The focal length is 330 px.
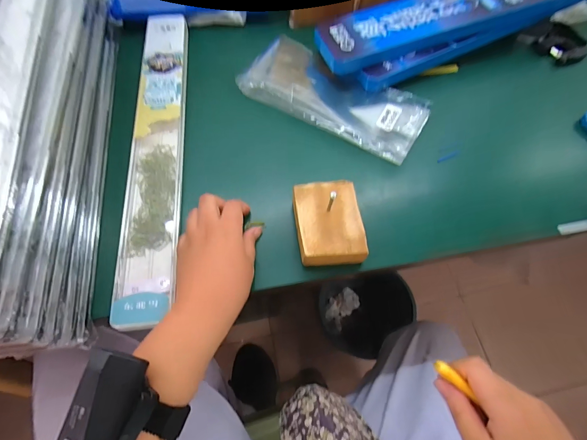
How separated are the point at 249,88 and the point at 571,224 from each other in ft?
1.46

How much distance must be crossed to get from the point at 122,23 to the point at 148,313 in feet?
1.47

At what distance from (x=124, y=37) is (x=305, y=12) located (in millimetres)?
284

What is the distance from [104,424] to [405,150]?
40.0 cm

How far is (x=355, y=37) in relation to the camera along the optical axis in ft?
1.49

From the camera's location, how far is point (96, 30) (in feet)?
1.39

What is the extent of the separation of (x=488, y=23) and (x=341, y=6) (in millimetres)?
217

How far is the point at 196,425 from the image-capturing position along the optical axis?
351mm

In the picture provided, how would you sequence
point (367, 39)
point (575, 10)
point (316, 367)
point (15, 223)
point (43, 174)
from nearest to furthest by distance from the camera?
point (15, 223) → point (43, 174) → point (367, 39) → point (575, 10) → point (316, 367)

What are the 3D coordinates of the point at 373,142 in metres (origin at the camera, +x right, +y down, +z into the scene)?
(0.101, -0.098, 0.415)

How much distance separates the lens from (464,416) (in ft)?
0.85

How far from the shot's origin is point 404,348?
0.53m

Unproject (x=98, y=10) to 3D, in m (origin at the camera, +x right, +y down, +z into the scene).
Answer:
(-0.264, -0.283, 0.444)

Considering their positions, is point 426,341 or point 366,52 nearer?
point 366,52

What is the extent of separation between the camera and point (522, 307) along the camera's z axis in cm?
113.3

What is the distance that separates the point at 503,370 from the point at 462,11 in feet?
3.97

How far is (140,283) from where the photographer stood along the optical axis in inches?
13.34

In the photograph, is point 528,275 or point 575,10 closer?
point 575,10

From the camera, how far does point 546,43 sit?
52.4 cm

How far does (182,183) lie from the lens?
1.303ft

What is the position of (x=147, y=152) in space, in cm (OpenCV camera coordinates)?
(-18.1, -8.4, 40.8)

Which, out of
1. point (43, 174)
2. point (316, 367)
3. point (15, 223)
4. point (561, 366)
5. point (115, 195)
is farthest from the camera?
point (561, 366)
